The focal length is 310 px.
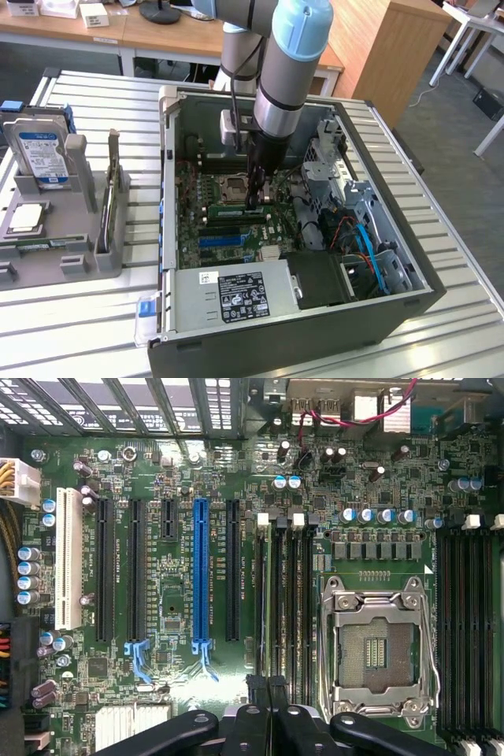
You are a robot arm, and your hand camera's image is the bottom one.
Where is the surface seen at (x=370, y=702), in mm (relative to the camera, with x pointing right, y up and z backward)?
(79, -88, -204)

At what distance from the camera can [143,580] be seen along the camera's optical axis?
20.1cm

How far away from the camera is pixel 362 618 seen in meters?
0.202

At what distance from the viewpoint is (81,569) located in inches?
7.74

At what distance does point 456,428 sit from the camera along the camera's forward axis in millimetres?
200

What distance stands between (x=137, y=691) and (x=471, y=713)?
22.5cm

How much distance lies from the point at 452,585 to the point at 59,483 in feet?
0.893

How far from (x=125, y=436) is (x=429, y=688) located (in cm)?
26.3

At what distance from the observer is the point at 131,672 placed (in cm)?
20.0

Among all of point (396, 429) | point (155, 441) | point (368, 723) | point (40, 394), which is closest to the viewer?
point (368, 723)

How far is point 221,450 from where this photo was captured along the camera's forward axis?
206 millimetres

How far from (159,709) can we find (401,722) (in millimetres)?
162

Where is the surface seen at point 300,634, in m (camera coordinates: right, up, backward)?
(0.032, -0.042, -0.205)

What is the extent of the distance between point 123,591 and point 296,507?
126 mm

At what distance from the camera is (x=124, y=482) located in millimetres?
202

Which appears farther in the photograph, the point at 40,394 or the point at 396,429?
the point at 396,429

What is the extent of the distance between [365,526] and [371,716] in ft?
0.417

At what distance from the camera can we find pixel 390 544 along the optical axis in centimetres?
20.8

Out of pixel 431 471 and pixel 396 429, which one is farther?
pixel 431 471

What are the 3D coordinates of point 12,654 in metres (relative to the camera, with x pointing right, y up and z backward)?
(-0.136, -0.048, -0.175)

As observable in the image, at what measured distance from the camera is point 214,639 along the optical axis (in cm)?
20.4

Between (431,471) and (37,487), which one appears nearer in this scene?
(37,487)

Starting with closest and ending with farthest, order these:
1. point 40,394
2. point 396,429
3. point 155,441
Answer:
point 40,394, point 396,429, point 155,441
